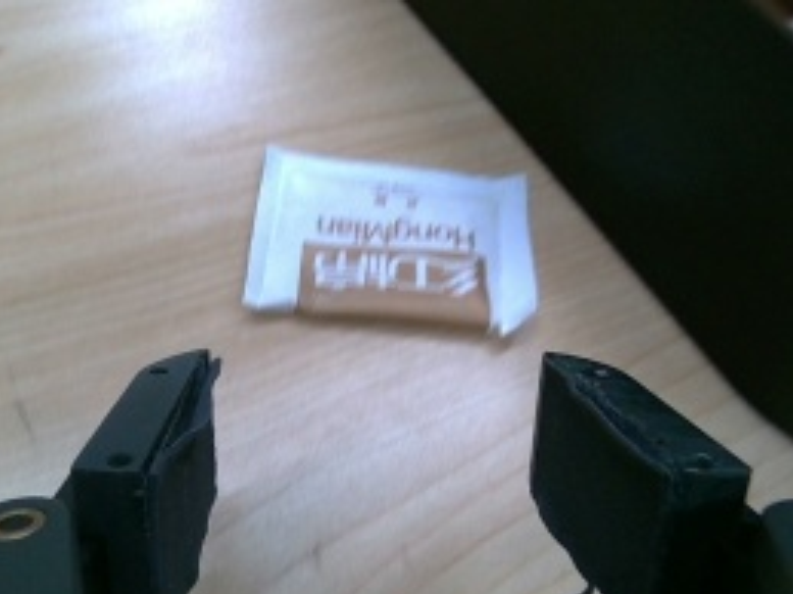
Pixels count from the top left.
Q1. how long is the white paper sachet
(A) 1.0 inches
(B) 1.6 inches
(C) 2.7 inches
(D) 4.4 inches
A1. C

